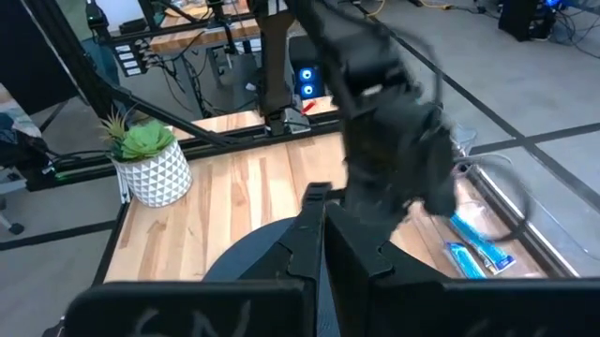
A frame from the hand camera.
* **the point at (520, 32) z-depth (meters):** 2.97
* **the point at (419, 74) distance to camera (meters):** 2.71
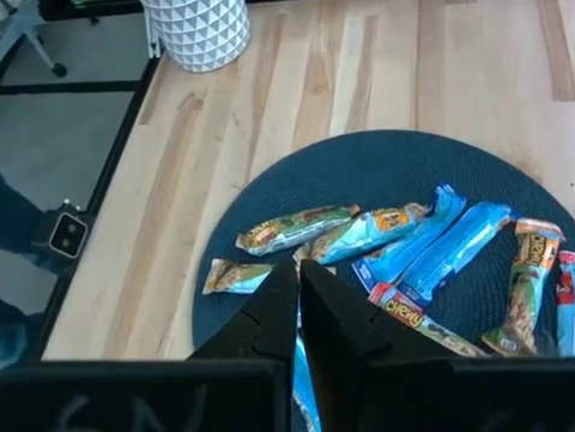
* **the point at (449, 309) z-depth (meters):** 0.36
* **the point at (266, 239) distance to camera (meters):** 0.40
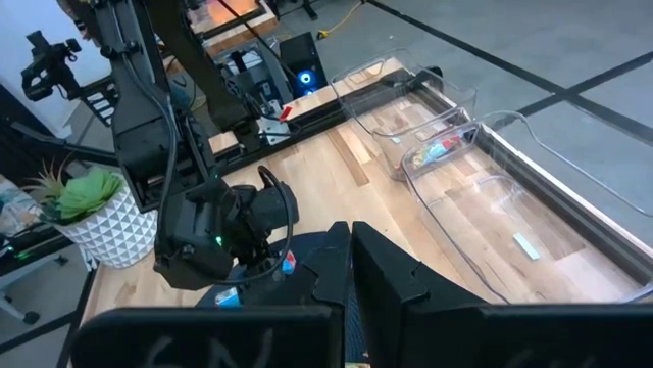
* **the point at (631, 64) z-depth (meters):** 1.79
* **the point at (298, 142) distance to camera (meters):** 0.72
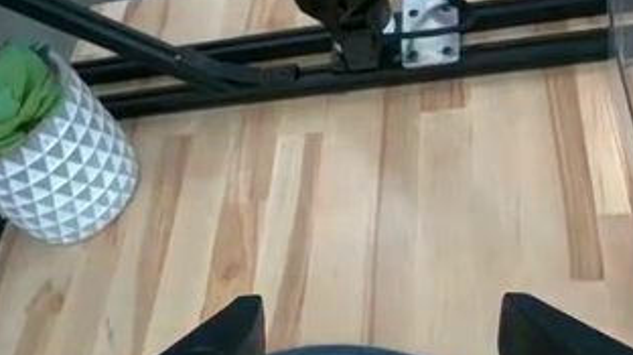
* **the point at (548, 165) z-depth (meters):** 0.51
* **the point at (317, 337) distance to camera (meters):** 0.49
